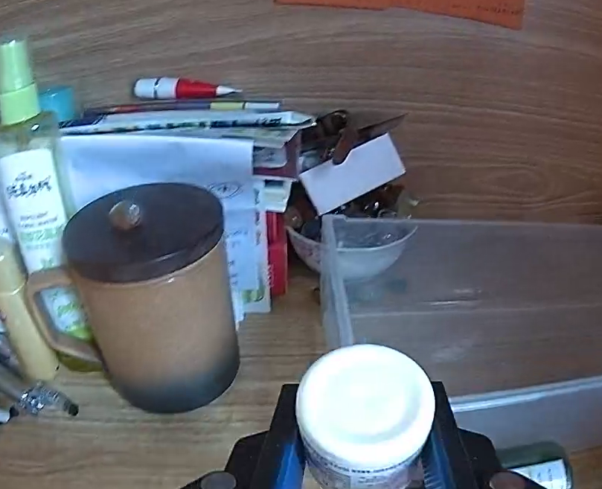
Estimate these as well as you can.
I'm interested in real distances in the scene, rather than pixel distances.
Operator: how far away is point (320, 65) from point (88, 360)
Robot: Just about 27.9 centimeters.
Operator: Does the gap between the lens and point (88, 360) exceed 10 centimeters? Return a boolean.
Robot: true
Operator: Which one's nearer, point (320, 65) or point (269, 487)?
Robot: Looks like point (269, 487).
